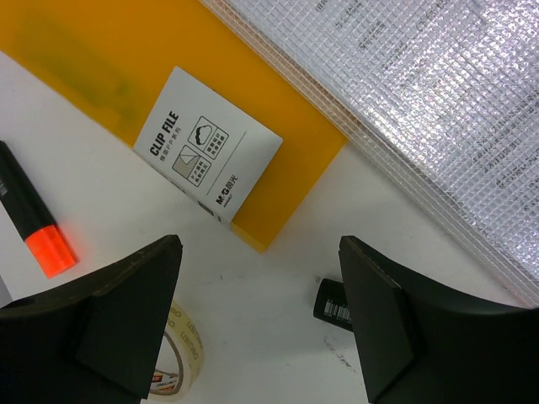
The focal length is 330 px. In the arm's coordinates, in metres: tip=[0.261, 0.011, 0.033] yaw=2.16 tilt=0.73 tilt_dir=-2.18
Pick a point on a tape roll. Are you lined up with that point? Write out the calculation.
Tape roll: at (180, 361)
Spot straight below the gripper: (280, 224)
Error right in the picture ≈ -0.064 m
Error up in the picture ≈ -0.094 m
Picture right, in the arm's axes = (cos(yaw), sin(yaw)) = (cos(2.16), sin(2.16)) = (-0.556, 0.831)
Picture up, in the arm's axes = (-sin(yaw), cos(yaw)) = (-0.831, -0.556)
Move = error right × picture right + error up × picture up = -0.064 × (-0.556, 0.831) + (-0.094) × (-0.831, -0.556) = (0.114, -0.001) m
Target = tip + move = (0.261, 0.011) + (0.114, -0.001) = (0.375, 0.010) m
Length of the move = √(0.114² + (-0.001)²) = 0.114 m
Lined up (within 0.02 m)? 0.114 ≥ 0.02, so no
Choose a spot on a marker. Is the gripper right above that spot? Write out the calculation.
Marker: at (30, 216)
Spot straight below the gripper: (280, 224)
Error right in the picture ≈ -0.177 m
Error up in the picture ≈ -0.006 m (as if seen from straight overhead; perspective puts the point's pixel above the landing spot)
Picture right, in the arm's axes = (cos(yaw), sin(yaw)) = (cos(2.16), sin(2.16)) = (-0.556, 0.831)
Picture up, in the arm's axes = (-sin(yaw), cos(yaw)) = (-0.831, -0.556)
Move = error right × picture right + error up × picture up = -0.177 × (-0.556, 0.831) + (-0.006) × (-0.831, -0.556) = (0.103, -0.144) m
Target = tip + move = (0.261, 0.011) + (0.103, -0.144) = (0.364, -0.133) m
Length of the move = √(0.103² + (-0.144)²) = 0.177 m
Lined up (within 0.02 m)? 0.177 ≥ 0.02, so no
